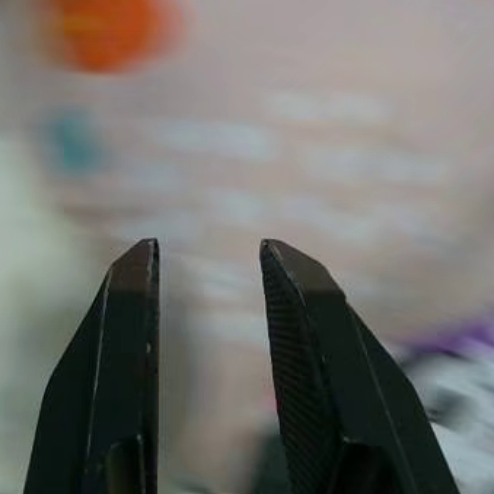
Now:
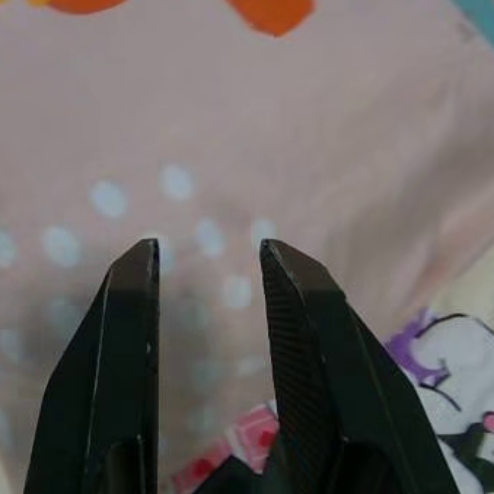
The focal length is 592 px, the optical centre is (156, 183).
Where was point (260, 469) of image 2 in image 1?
hidden
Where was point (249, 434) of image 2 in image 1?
hidden
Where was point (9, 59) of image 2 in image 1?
out of view
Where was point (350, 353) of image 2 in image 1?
on the gripper
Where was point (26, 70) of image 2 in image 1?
out of view
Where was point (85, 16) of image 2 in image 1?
out of view
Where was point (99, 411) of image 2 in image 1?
on the gripper
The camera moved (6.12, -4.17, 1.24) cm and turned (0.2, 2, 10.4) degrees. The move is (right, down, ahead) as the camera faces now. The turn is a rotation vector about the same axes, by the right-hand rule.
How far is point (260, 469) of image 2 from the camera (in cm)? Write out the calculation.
Same point in image 1: hidden, so can't triangulate
Depth ≈ 28.5 cm
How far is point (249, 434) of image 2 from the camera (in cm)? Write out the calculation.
Same point in image 1: hidden, so can't triangulate
Depth ≈ 28.9 cm
